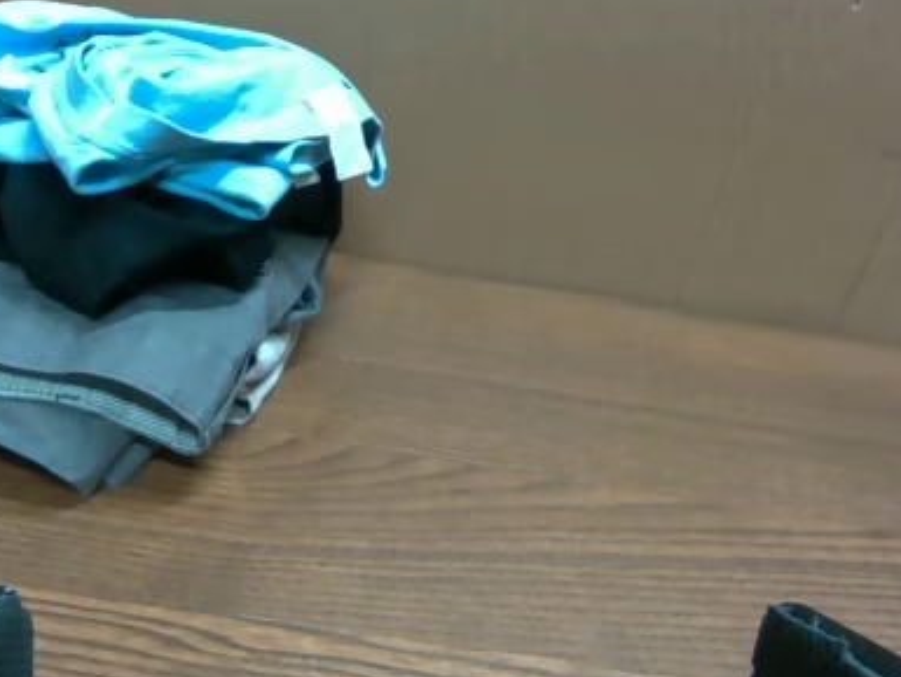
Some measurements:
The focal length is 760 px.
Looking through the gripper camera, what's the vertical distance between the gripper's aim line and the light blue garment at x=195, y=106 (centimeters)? 2.6 centimeters up
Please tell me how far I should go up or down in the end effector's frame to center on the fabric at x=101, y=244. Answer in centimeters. 2.5 centimeters down
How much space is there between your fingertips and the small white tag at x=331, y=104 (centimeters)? 33.1 centimeters
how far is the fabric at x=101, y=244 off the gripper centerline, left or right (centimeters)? 12.6 centimeters to the left
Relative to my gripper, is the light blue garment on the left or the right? left
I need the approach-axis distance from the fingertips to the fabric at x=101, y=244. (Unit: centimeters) 24.0 centimeters
